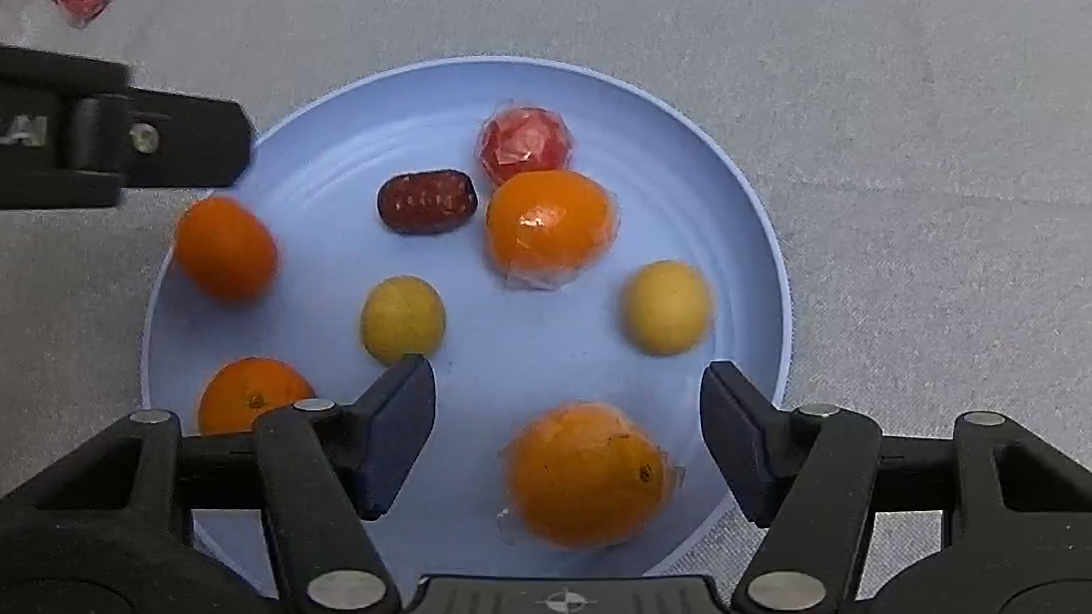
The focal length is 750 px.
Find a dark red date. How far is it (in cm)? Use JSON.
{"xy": [426, 202], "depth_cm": 24.2}
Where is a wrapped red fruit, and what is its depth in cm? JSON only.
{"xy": [526, 142], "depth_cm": 23.9}
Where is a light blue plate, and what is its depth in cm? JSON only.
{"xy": [715, 169], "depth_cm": 23.8}
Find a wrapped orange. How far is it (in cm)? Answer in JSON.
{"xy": [585, 474], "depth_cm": 16.9}
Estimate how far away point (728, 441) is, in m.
0.104
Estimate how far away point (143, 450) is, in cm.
7.6
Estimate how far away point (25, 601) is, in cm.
4.5
